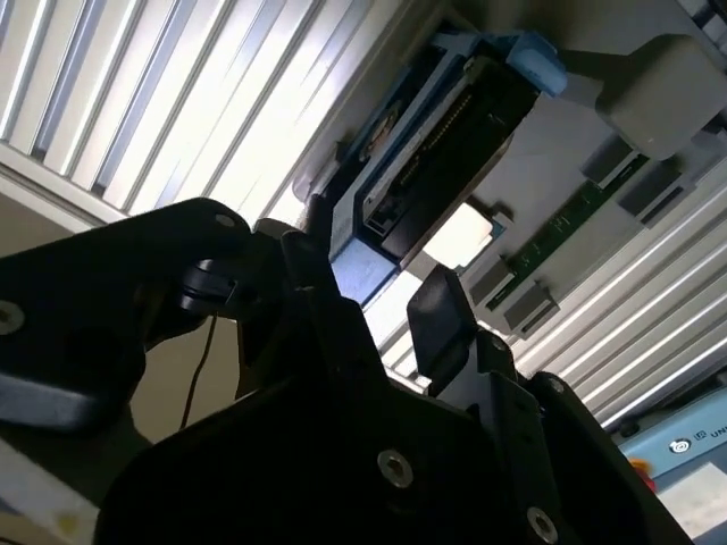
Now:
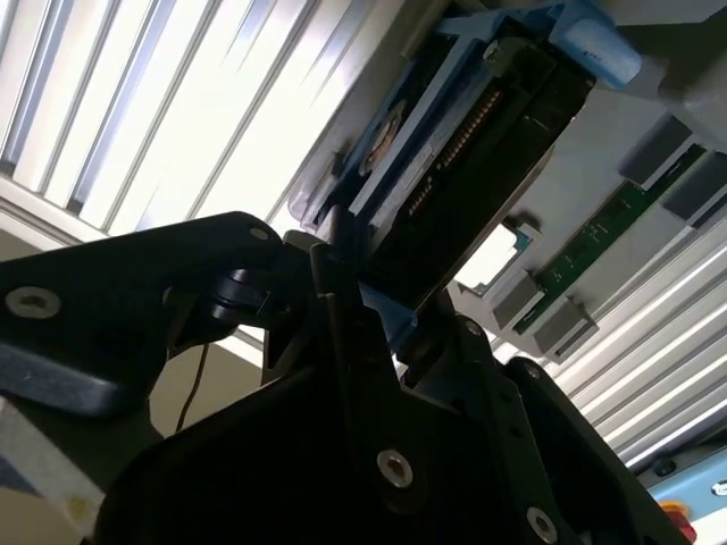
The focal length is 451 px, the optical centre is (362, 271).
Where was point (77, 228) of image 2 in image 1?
[100, 209]
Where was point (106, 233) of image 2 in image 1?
[125, 213]
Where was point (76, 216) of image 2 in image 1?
[100, 198]
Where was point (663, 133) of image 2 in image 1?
[617, 141]
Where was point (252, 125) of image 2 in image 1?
[261, 120]
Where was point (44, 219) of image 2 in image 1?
[70, 201]
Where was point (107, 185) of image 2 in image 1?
[127, 169]
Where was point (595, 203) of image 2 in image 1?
[560, 198]
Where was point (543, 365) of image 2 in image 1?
[513, 342]
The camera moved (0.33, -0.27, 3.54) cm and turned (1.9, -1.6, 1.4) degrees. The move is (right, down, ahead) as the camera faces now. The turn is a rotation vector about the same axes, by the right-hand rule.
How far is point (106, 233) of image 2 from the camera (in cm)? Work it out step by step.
Same point in image 1: (125, 213)
Lens distortion: small
With the camera's turn undone = (125, 213) rotated by (-1.9, 1.6, -1.4) degrees = (140, 234)
Parallax in x = 140 - 106 = 34 px
Pixels from centre = 140 - 362 = -222 px
Depth = (focal length * move right - pixels from centre * move ahead) / parallax = (451 * 0.33 - (-222) * 3.54) / 34 = (148.83 - (-785.88)) / 34 = 934.71 / 34 = 27.5 cm
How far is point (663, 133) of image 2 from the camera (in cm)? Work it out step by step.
Same point in image 1: (617, 141)
Lens distortion: small
With the camera's turn undone = (617, 141) rotated by (-1.9, 1.6, -1.4) degrees = (628, 149)
Parallax in x = 628 - 663 = -35 px
Pixels from centre = 628 - 362 = 266 px
Depth = (focal length * move right - pixels from centre * move ahead) / parallax = (451 * 0.33 - 266 * 3.54) / (-35) = (148.83 - 941.64) / (-35) = -792.81 / (-35) = 22.7 cm
